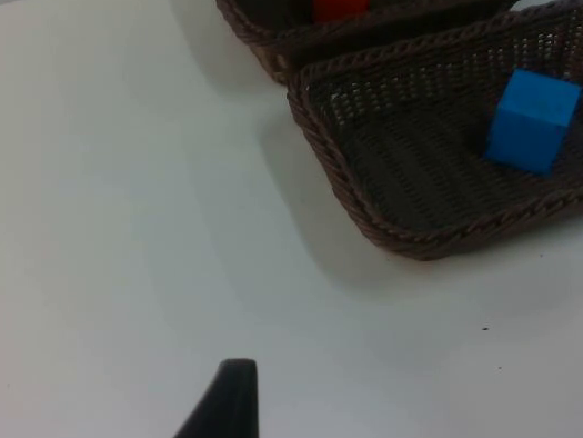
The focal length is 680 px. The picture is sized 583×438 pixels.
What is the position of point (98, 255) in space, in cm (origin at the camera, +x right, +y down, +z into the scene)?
(-13.9, 2.6, 49.0)

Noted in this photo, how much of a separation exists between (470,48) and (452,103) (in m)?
0.046

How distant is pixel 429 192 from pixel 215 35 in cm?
27.8

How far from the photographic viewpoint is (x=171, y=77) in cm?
61.7

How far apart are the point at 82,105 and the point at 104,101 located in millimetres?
19

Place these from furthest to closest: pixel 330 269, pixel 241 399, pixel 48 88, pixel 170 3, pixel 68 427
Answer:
1. pixel 170 3
2. pixel 48 88
3. pixel 330 269
4. pixel 68 427
5. pixel 241 399

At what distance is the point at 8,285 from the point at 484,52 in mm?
407

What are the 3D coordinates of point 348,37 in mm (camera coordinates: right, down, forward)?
(46, -147, 552)

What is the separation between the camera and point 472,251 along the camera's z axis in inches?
19.23

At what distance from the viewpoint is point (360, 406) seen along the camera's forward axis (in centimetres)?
41.6

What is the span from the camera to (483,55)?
561 mm

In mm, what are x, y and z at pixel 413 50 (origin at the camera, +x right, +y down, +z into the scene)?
(96, -132, 539)

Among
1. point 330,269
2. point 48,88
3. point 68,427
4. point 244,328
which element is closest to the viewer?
point 68,427

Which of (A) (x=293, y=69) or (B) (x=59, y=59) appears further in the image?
(B) (x=59, y=59)

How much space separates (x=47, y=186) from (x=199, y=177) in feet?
0.390

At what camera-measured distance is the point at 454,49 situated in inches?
21.65

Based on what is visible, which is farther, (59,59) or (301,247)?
(59,59)

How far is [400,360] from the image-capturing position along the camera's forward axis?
435 mm

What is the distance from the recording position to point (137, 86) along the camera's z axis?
60.9 centimetres

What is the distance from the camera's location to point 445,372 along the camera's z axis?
430 mm

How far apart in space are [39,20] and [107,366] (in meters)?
0.399

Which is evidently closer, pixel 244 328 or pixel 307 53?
pixel 244 328

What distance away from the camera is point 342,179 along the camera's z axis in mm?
450
